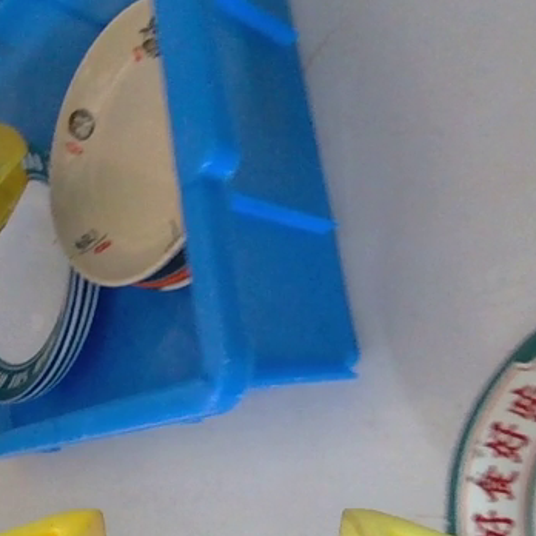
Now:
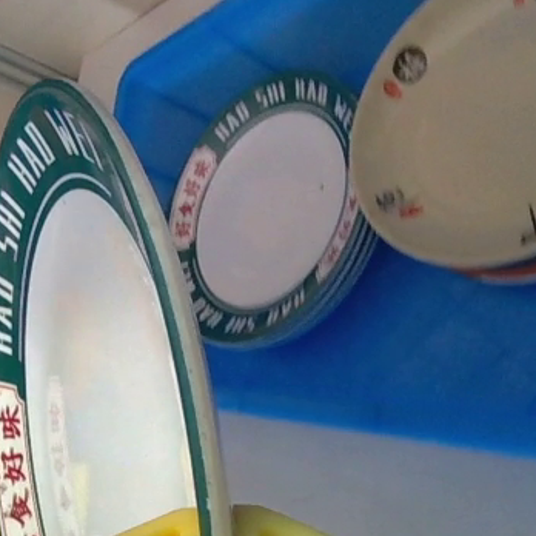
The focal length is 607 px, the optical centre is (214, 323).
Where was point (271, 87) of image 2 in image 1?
hidden
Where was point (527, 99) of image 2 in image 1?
[161, 134]
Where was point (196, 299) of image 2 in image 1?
out of view
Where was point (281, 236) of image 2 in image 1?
[36, 292]
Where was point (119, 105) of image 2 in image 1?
out of view
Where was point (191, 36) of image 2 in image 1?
out of view
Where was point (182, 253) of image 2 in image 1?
out of view
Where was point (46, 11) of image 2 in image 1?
out of view
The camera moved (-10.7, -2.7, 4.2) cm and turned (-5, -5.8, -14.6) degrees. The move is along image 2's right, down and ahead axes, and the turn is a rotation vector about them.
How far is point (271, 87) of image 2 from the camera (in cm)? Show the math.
Match in image 1: hidden, so can't triangulate
Depth by eye ≈ 39.6 cm
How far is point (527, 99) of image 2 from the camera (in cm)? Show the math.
Match in image 1: (161, 134)
Lens distortion: small
Corrected for the turn = (161, 134) rotated by (5, 5.8, 14.6) degrees = (279, 75)
Parallax in x = 279 − 527 = -248 px
Pixels from centre = 279 − 214 = 65 px
Depth = (focal length × move right − pixels from centre × move ahead) ÷ parallax = (607 × (-10.7) − 65 × 4.2) ÷ (-248) = (-6494.9 − 273) ÷ (-248) = -6767.9 ÷ (-248) = 27.3 cm
